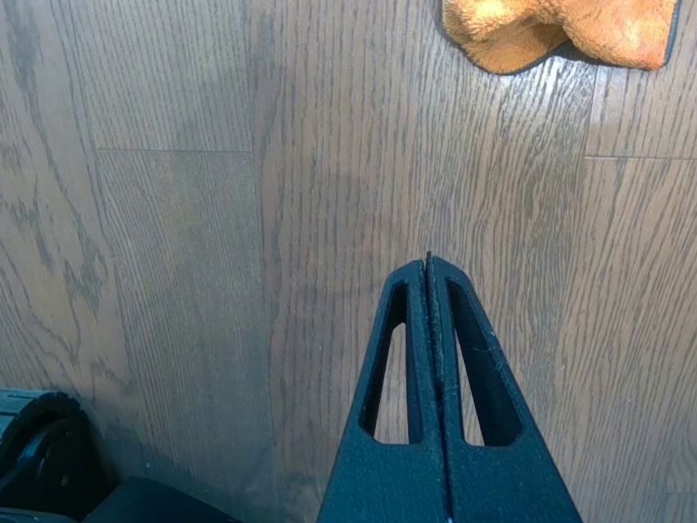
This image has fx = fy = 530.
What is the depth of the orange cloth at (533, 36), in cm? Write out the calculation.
True span ≈ 15.3 cm
Opposite edges: (451, 36), (669, 36)
Span in the image = 669 − 451 = 218 px
Depth = focal length × true span / span in the image = 530 × 15.3 / 218 = 37.2 cm
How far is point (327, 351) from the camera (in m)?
0.469
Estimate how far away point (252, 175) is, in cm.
41.8
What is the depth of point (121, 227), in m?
0.438
